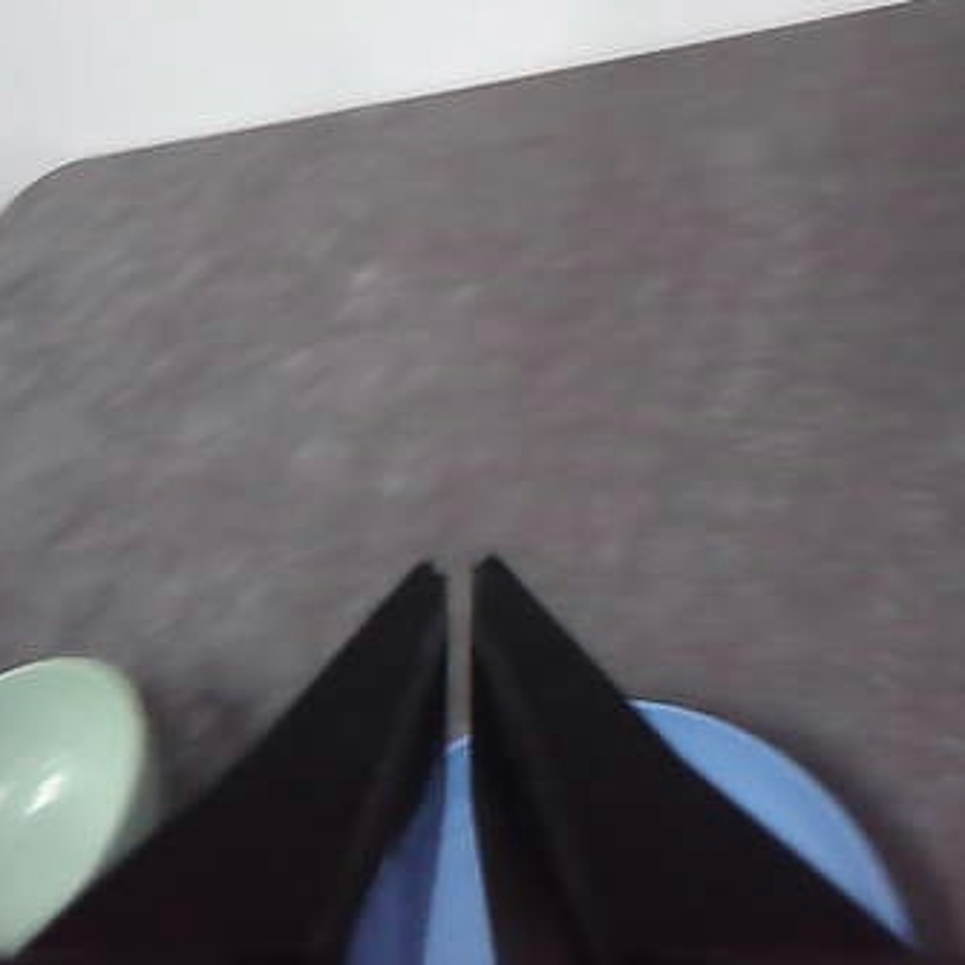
Operator: How far off is the blue plate located at (784, 799) from the fingertips in each gripper direction? Use inches. Positive means left and up and forward.
Robot: (-3.9, -8.4, +8.2)
